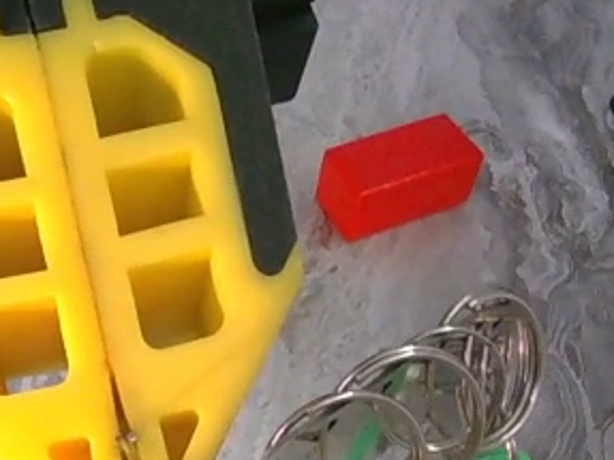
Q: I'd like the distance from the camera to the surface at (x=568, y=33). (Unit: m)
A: The distance between the lens and the surface at (x=568, y=33) is 0.473 m.
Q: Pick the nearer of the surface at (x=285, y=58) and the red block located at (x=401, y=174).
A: Between the surface at (x=285, y=58) and the red block located at (x=401, y=174), the one closer to the camera is the surface at (x=285, y=58).
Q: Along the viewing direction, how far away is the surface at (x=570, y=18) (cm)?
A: Looking through the camera, the surface at (x=570, y=18) is about 48.4 cm away.
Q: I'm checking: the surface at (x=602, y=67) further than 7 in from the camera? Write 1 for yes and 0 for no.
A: 1
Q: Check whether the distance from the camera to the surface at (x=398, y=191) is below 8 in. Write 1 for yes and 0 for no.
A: 0
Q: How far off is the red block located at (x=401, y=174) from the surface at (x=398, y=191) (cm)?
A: In the real scene, the surface at (x=398, y=191) and the red block located at (x=401, y=174) are separated by 0.7 cm, point to point.
